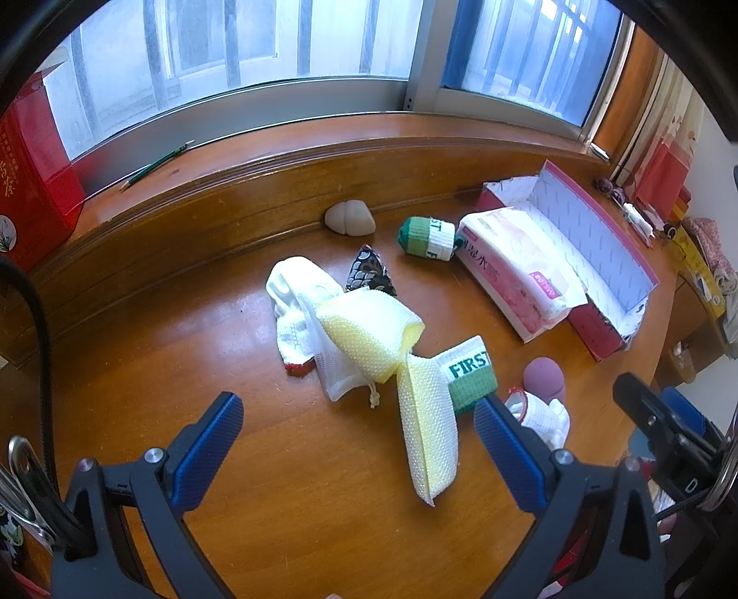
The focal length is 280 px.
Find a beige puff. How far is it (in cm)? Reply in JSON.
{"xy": [349, 219], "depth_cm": 28.6}
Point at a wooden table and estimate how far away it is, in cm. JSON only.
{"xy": [286, 484], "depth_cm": 17.5}
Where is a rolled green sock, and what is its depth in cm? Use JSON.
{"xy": [427, 240], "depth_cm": 27.4}
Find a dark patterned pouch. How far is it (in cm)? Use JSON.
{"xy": [371, 272], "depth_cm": 24.9}
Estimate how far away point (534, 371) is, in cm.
21.4
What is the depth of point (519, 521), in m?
0.163
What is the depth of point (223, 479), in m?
0.169
